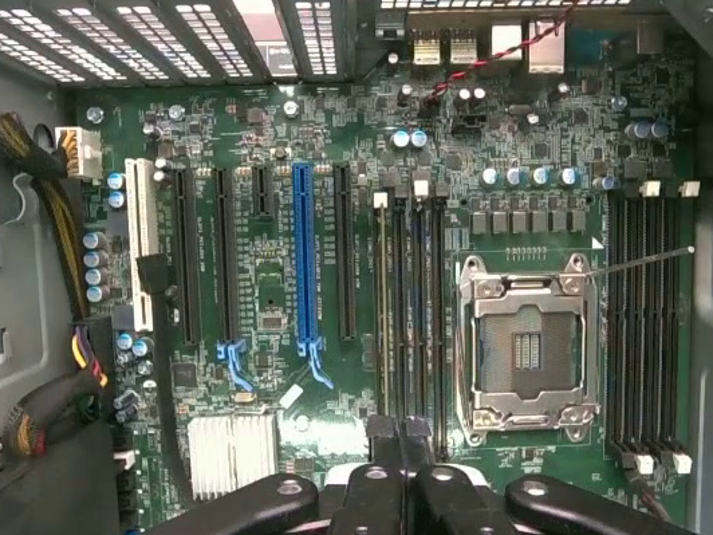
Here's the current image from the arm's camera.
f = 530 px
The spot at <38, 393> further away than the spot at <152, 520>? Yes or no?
no
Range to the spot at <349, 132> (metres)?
approx. 0.275 m
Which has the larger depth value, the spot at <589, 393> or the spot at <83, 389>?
the spot at <589, 393>
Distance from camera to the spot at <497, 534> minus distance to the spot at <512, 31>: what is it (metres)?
approx. -0.161 m
